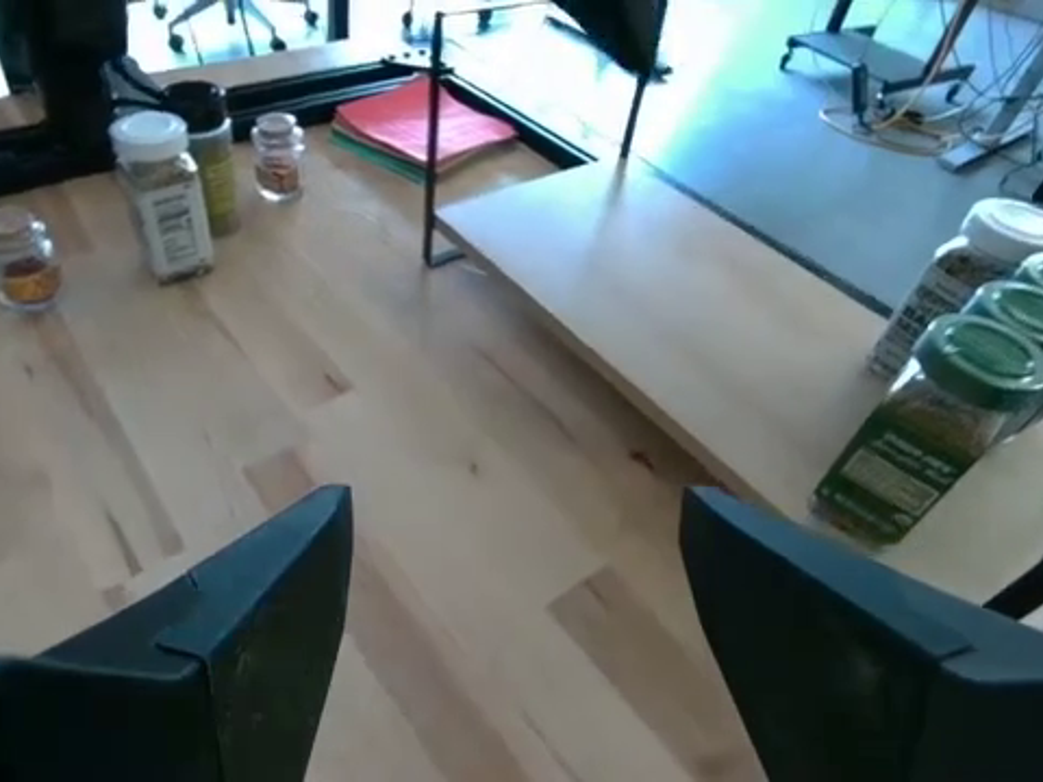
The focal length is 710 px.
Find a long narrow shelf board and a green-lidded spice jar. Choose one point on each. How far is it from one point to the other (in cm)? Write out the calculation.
Long narrow shelf board: pixel (729, 339), depth ~ 43.9 cm
Green-lidded spice jar: pixel (978, 370), depth ~ 27.1 cm
Offset in the image plane ~ 4.0 cm
Depth offset = 43.9 - 27.1 = 16.8 cm
Straight-line distance = sqrt(offset in the image plane**2 + depth offset**2) = sqrt(4.0**2 + 16.8**2) = 17.3 cm
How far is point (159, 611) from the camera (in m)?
0.066
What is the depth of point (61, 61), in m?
0.538
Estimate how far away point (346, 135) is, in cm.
67.0
